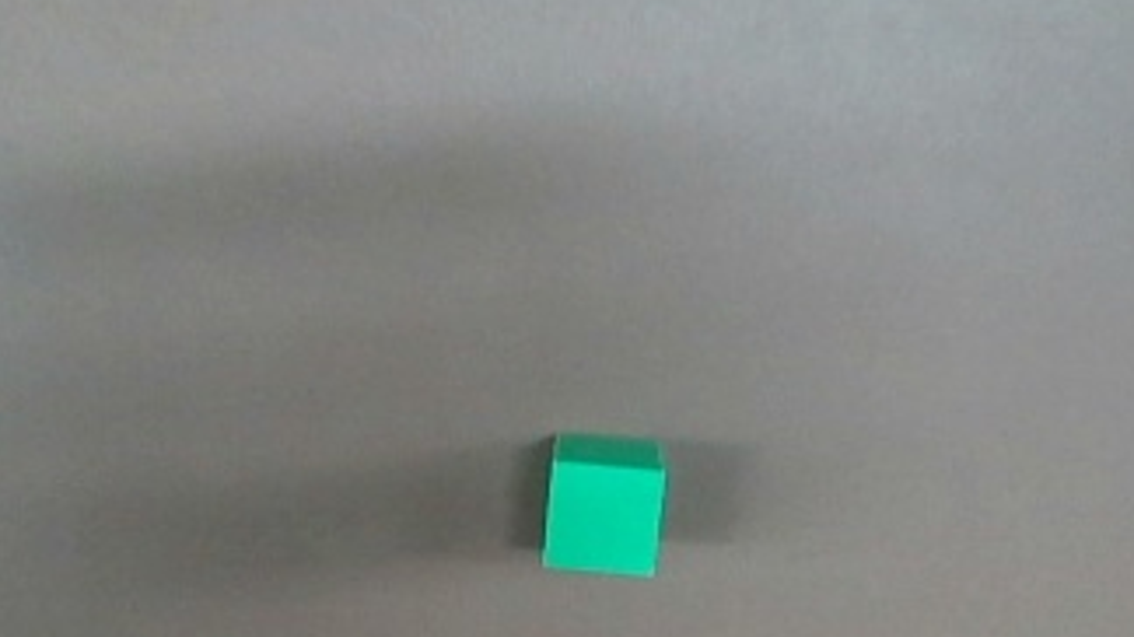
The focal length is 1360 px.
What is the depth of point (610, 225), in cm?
43.2
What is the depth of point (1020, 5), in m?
0.42
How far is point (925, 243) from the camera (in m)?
0.44
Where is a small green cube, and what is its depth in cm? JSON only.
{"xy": [610, 484], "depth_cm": 43.0}
